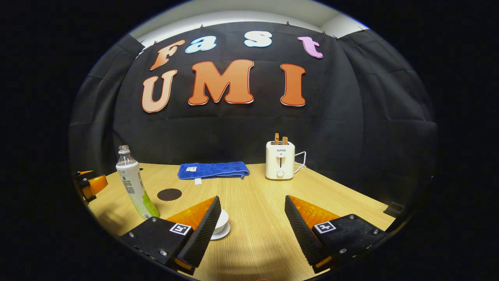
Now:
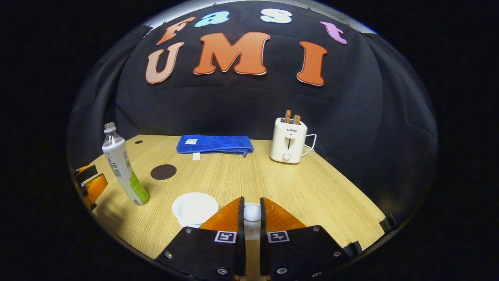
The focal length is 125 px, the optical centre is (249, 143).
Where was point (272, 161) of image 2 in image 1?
[268, 179]
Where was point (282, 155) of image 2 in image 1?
[276, 173]
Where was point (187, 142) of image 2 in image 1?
[187, 169]
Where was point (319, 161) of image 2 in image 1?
[312, 174]
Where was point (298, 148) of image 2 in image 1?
[290, 165]
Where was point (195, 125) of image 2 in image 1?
[193, 155]
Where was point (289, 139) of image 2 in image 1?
[280, 159]
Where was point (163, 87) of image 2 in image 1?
[160, 116]
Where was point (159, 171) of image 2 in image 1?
[165, 193]
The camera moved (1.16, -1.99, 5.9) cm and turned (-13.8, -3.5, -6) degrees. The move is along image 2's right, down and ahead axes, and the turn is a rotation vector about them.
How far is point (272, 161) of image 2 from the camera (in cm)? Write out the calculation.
In image 1: (268, 179)
Lens distortion: too large to triangulate
Estimated depth ≈ 51.1 cm
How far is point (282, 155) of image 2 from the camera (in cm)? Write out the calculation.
In image 1: (276, 173)
Lens distortion: too large to triangulate
Estimated depth ≈ 48.5 cm
